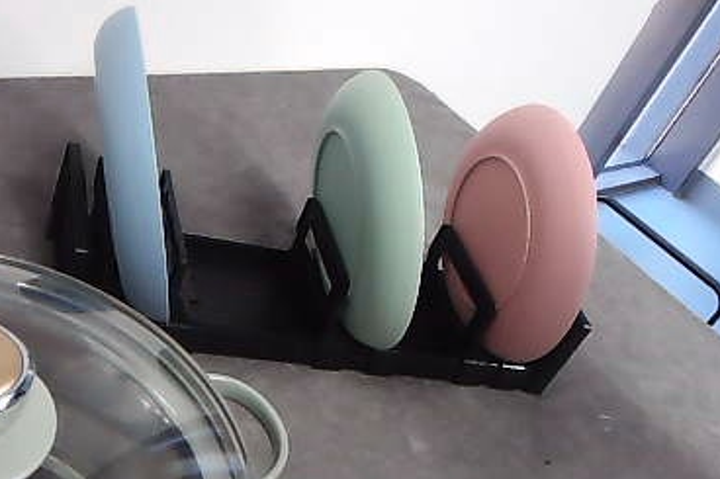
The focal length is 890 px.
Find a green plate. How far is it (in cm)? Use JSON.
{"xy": [366, 174], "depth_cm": 57.4}
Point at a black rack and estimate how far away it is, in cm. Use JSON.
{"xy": [245, 300], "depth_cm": 68.1}
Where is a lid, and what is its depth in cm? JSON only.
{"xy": [89, 436], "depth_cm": 44.2}
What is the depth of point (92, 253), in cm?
54.8
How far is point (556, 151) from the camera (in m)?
0.62
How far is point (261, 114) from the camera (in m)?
0.94
